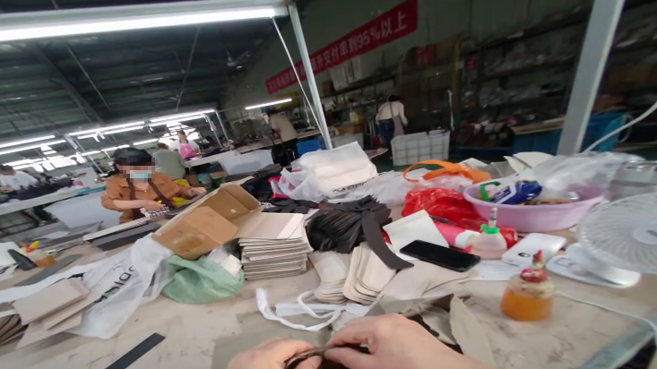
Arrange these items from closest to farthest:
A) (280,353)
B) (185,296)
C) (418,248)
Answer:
(280,353) < (185,296) < (418,248)

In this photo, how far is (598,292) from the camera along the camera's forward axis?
0.492 m

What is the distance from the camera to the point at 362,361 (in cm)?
20.6

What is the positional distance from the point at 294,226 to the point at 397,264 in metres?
0.303

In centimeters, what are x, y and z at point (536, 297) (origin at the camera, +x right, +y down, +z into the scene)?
(31.5, 22.6, 40.6)

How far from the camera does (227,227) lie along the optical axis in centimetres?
66.0

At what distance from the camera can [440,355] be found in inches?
7.63

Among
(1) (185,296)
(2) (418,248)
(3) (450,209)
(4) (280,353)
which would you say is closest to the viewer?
(4) (280,353)

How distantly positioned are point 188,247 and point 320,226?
0.368 meters

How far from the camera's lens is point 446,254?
660 mm

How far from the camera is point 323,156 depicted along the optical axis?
128.6 cm

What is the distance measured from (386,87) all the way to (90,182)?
5.779 metres

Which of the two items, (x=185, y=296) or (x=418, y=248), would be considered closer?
(x=185, y=296)

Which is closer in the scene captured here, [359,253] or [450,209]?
[359,253]

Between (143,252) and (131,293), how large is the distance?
0.470 ft

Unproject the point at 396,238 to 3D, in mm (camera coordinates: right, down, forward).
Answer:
(198, 209, 801)

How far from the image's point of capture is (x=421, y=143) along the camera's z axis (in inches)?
176.39

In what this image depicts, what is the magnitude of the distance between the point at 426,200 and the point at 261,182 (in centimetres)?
100.7

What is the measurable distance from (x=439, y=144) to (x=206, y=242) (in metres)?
4.104

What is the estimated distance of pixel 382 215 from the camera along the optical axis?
0.826 metres

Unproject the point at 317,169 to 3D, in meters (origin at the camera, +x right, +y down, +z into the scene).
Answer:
(-0.051, -0.071, 1.249)

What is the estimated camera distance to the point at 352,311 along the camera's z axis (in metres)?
0.489
